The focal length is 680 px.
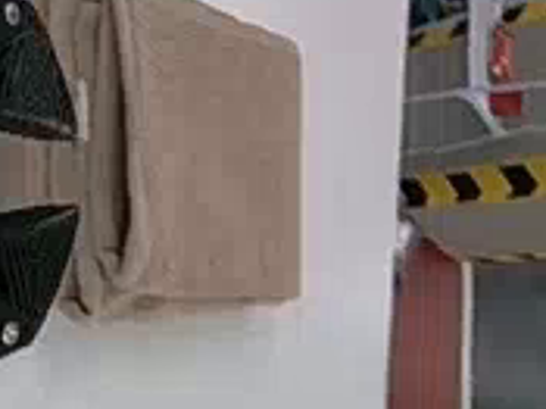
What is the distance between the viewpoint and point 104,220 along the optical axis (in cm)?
32.1

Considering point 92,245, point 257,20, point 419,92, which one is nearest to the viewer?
point 92,245

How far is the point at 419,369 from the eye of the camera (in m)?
2.778

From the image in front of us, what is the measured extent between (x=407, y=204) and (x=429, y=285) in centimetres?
57.0

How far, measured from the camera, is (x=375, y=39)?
649mm

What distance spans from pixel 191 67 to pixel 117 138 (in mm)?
64

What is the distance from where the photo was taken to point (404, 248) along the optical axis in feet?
7.405

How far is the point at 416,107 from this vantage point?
96.07 inches

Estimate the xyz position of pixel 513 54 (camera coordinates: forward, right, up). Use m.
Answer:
(2.331, 0.851, 0.530)

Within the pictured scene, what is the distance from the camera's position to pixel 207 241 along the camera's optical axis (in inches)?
14.46

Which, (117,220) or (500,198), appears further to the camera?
(500,198)

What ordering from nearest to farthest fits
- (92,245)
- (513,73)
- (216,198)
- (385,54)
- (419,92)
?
(92,245) → (216,198) → (385,54) → (513,73) → (419,92)

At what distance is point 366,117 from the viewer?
616 mm

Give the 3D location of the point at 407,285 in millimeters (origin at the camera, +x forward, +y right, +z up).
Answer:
(2713, 540, -323)

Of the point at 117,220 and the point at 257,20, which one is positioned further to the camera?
the point at 257,20

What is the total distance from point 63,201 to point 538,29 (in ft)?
7.614

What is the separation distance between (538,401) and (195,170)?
13.349ft

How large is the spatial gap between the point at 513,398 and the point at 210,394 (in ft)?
11.628

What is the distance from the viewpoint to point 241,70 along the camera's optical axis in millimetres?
403

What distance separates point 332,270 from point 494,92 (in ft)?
5.603

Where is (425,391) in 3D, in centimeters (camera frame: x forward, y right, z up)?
(279.6, 63.1, -76.7)

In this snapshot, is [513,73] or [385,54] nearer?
[385,54]

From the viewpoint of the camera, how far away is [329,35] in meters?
0.580
